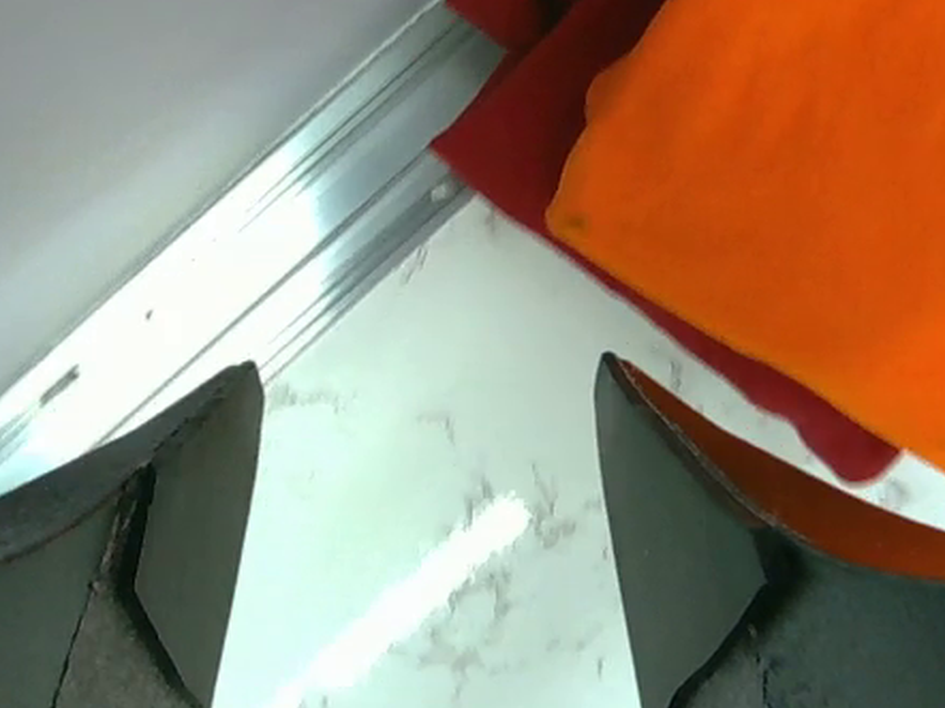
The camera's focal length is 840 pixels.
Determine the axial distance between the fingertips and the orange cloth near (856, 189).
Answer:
Approximately 77 mm.
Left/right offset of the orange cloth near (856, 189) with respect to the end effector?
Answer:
From here, 113 mm to the right.
